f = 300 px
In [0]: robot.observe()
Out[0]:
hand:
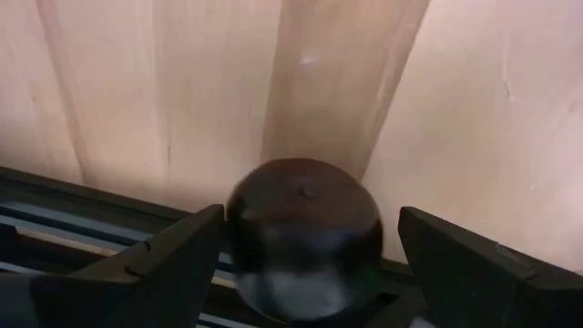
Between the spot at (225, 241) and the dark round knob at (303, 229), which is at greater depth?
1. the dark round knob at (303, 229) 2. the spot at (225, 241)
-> 2.
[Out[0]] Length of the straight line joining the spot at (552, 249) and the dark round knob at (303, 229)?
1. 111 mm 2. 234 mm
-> 1.
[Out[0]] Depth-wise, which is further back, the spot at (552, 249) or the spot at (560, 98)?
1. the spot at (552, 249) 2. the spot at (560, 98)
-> 1.
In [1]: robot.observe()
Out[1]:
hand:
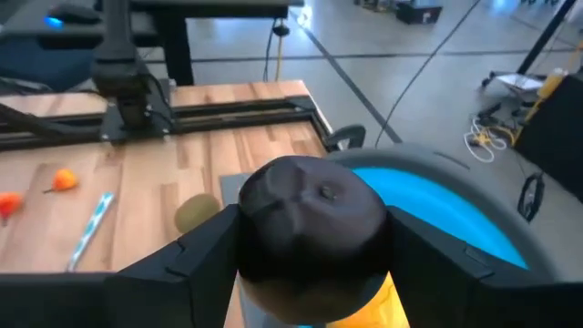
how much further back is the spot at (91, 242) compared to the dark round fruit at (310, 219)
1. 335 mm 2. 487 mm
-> 1.
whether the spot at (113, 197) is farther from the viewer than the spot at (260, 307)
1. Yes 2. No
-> 1.
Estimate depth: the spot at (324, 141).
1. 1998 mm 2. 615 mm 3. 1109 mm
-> 2.
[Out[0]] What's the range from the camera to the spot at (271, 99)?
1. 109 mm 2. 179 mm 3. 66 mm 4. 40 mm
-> 1.
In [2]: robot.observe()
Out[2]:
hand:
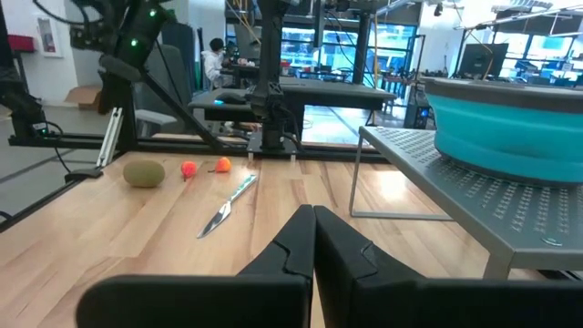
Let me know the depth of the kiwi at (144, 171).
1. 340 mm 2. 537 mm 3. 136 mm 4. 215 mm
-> 2.
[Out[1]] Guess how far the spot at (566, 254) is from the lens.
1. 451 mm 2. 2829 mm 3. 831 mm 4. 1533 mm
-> 4.
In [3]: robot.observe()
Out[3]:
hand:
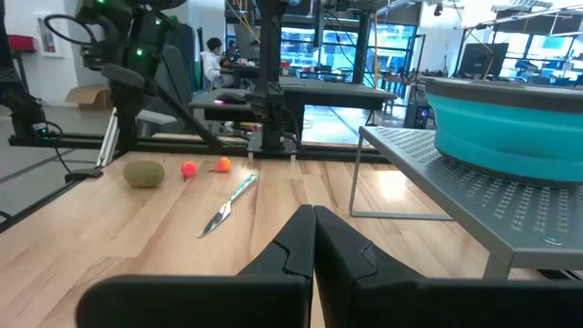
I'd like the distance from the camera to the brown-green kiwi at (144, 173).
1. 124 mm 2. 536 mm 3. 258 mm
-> 2.
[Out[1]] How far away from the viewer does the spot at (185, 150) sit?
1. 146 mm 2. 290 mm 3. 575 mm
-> 3.
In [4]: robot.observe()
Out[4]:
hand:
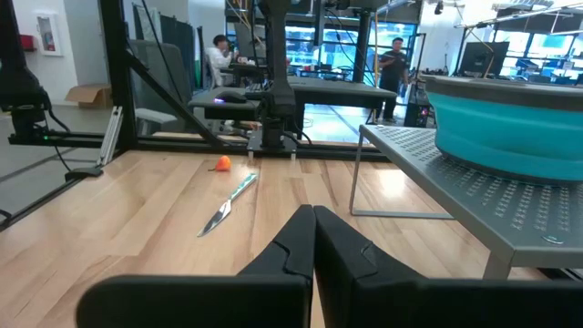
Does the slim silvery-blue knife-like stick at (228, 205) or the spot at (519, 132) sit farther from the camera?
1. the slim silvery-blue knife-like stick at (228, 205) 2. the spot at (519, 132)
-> 1.
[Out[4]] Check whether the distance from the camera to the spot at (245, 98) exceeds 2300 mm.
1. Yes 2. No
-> 2.
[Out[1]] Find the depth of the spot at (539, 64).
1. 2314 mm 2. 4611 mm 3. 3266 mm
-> 3.
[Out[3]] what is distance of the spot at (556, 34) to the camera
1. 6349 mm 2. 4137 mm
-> 2.
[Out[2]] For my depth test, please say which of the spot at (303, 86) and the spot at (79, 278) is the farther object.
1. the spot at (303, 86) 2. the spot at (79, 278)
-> 1.
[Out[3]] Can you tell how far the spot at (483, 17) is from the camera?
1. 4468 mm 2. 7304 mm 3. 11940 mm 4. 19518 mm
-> 1.
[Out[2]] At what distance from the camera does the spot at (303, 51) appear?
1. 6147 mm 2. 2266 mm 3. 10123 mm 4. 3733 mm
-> 4.
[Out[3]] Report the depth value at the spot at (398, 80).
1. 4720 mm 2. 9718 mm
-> 1.
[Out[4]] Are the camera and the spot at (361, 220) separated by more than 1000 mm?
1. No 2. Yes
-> 1.
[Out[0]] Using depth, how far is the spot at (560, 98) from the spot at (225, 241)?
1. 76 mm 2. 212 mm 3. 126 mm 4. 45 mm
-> 3.
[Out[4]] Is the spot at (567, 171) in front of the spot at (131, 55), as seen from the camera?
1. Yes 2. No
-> 1.
